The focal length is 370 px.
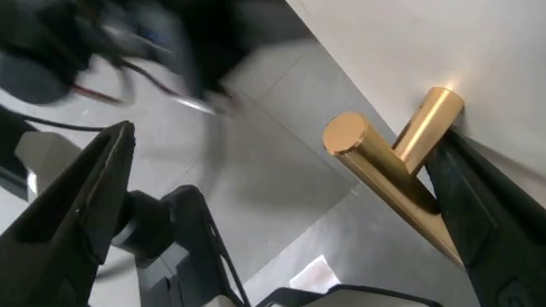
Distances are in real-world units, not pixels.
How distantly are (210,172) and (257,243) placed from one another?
285 millimetres

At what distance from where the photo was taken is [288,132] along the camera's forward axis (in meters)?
0.744

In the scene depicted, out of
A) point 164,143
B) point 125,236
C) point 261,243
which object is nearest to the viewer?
point 125,236

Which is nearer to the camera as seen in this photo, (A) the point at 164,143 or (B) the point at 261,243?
(A) the point at 164,143

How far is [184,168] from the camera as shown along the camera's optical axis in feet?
2.338

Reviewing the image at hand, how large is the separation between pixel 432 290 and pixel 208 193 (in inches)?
18.86

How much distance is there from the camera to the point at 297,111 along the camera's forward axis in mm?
716

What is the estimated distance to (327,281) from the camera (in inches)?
34.05

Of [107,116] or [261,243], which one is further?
[261,243]

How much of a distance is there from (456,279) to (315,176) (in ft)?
1.106

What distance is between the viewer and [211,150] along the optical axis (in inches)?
27.89

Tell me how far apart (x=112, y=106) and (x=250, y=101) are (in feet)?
0.786

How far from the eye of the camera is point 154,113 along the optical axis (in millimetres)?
617

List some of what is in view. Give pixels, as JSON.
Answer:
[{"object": "gold handle", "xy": [396, 166]}]

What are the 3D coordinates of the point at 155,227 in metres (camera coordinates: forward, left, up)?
(0.474, 0.155, -0.097)

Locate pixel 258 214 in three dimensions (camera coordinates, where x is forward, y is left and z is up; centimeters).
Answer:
(87.1, 3.6, -14.5)

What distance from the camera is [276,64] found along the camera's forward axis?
63.0 centimetres

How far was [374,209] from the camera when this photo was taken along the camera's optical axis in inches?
34.42
